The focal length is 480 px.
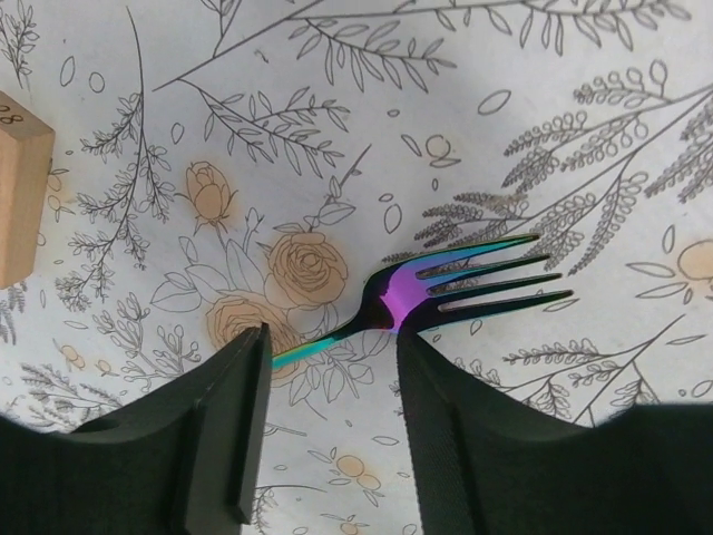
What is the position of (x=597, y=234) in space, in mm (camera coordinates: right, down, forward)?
(58, -8, 117)

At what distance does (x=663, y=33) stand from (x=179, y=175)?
12.9 centimetres

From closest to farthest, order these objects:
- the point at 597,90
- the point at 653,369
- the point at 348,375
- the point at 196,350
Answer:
the point at 597,90 < the point at 653,369 < the point at 348,375 < the point at 196,350

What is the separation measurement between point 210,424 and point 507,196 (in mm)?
86

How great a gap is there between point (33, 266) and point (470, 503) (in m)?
0.203

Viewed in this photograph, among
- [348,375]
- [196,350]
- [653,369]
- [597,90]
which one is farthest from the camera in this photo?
[196,350]

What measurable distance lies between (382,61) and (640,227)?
72 millimetres

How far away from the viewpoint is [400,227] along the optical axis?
133 mm

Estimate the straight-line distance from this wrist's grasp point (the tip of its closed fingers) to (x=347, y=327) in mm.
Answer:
9

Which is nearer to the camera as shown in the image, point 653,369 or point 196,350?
point 653,369

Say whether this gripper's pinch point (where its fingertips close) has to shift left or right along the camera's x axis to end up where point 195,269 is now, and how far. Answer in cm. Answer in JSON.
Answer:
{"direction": "left", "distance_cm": 4.9}

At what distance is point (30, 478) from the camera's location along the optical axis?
3.9 cm

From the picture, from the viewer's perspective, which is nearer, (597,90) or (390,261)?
(597,90)

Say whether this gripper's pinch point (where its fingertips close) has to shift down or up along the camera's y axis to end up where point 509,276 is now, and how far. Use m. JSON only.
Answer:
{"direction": "up", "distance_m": 0.018}

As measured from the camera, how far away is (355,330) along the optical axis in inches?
6.07

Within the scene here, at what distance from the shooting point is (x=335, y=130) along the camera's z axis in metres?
0.126

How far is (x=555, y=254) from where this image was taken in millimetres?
123

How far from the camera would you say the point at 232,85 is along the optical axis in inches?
5.11

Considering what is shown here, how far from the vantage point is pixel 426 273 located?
0.449 ft

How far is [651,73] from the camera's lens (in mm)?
99

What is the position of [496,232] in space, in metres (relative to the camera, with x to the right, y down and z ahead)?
(0.036, -0.009, 0.125)

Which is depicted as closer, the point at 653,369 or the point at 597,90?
the point at 597,90

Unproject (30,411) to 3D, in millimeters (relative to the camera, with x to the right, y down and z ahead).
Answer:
(-183, 81, 259)

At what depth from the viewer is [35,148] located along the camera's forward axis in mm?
154

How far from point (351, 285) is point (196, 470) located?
83 mm

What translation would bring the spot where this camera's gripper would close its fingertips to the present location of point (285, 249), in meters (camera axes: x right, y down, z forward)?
(-0.014, -0.026, 0.001)
